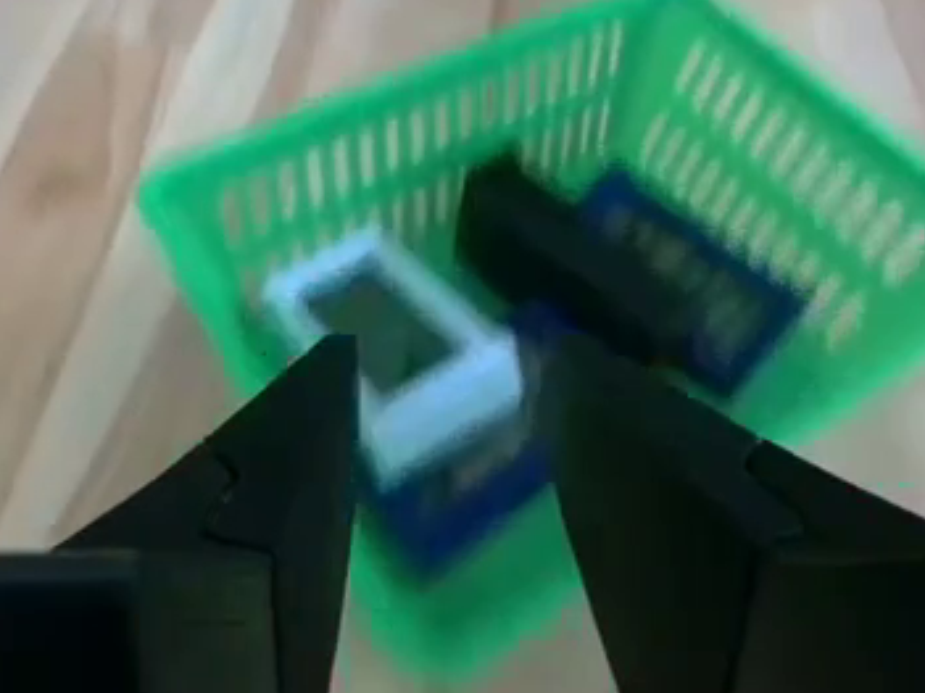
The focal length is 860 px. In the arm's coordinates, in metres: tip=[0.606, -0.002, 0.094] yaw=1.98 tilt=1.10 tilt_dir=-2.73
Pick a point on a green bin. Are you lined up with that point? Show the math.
Green bin: pixel (789, 254)
Going straight down, the gripper lands at: (448, 619)
Gap right in the picture ≈ 0.088 m
Gap up in the picture ≈ 0.083 m
Picture right, in the arm's axes = (cos(yaw), sin(yaw)) = (cos(1.98), sin(1.98)) = (-0.398, 0.917)
Picture up, in the arm's axes = (-sin(yaw), cos(yaw)) = (-0.917, -0.398)
Move = gap right * picture right + gap up * picture up = 0.088 * (-0.398, 0.917) + 0.083 * (-0.917, -0.398) = (-0.111, 0.048) m
New position = tip + move = (0.606, -0.002) + (-0.111, 0.048) = (0.495, 0.046) m
Distance to move = sqrt((-0.111)^2 + 0.048^2) = 0.121 m
Lined up (within 0.02 m)? 0.121 >= 0.02, so no
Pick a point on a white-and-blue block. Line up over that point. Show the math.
White-and-blue block: pixel (391, 351)
Going straight down, the gripper lands at: (448, 619)
Gap right in the picture ≈ -0.012 m
Gap up in the picture ≈ 0.045 m
Picture right, in the arm's axes = (cos(yaw), sin(yaw)) = (cos(1.98), sin(1.98)) = (-0.398, 0.917)
Picture up, in the arm's axes = (-sin(yaw), cos(yaw)) = (-0.917, -0.398)
Move = gap right * picture right + gap up * picture up = -0.012 * (-0.398, 0.917) + 0.045 * (-0.917, -0.398) = (-0.036, -0.029) m
New position = tip + move = (0.606, -0.002) + (-0.036, -0.029) = (0.570, -0.031) m
Distance to move = sqrt((-0.036)^2 + (-0.029)^2) = 0.046 m
Lined up before moving (within 0.02 m)? 0.046 >= 0.02, so no
